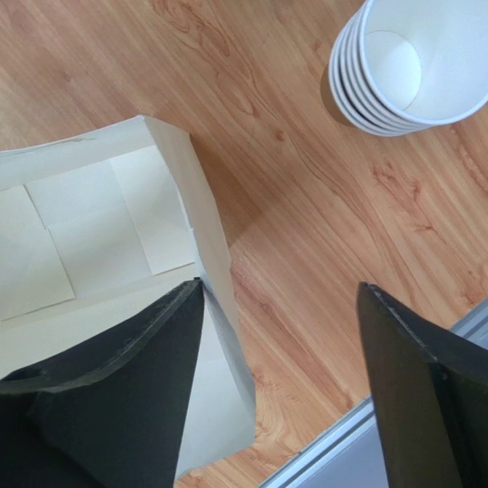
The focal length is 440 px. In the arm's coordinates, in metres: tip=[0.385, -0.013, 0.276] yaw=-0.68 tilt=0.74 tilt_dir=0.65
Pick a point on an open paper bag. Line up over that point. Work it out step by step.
Open paper bag: pixel (58, 234)
Going straight down, the gripper lands at: (225, 216)
Error right in the picture: about -0.145 m
Error up in the picture: about -0.012 m
Picture right, in the arm's axes = (cos(yaw), sin(yaw)) = (cos(-0.68), sin(-0.68)) = (0.778, -0.629)
Picture up, in the arm's axes = (-sin(yaw), cos(yaw)) = (0.629, 0.778)
Move = error right * picture right + error up * picture up = -0.145 * (0.778, -0.629) + (-0.012) * (0.629, 0.778) = (-0.120, 0.082) m
Goal = tip + move = (0.385, -0.013) + (-0.120, 0.082) = (0.265, 0.069) m
Length of the move = sqrt((-0.120)^2 + 0.082^2) = 0.145 m
Lined up already (within 0.02 m)? 0.145 >= 0.02, so no
